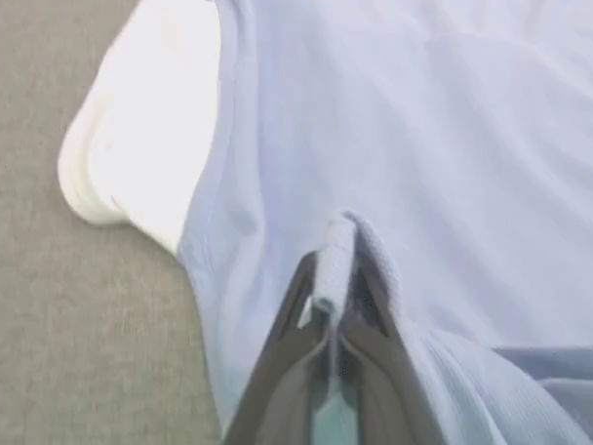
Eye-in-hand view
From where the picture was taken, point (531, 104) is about 248 millimetres away.
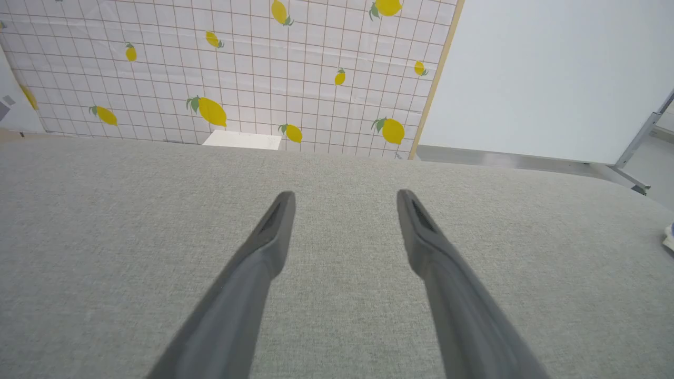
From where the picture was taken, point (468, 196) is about 336 millimetres away.
